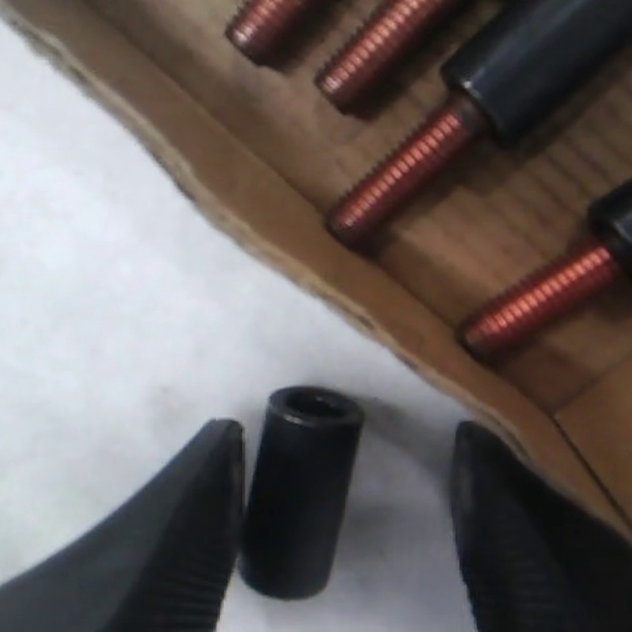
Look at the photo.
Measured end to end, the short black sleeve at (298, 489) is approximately 4 centimeters.
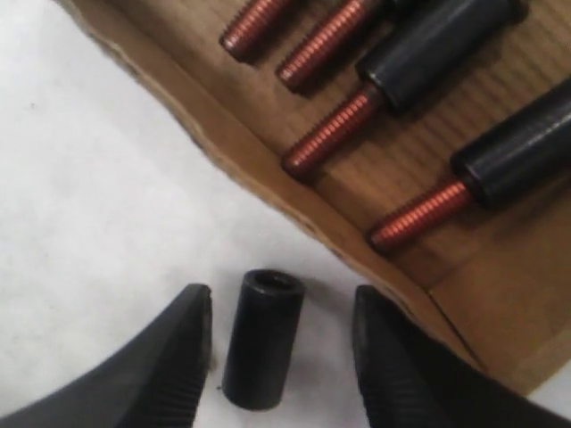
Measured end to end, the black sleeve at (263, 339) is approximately 4 centimeters.
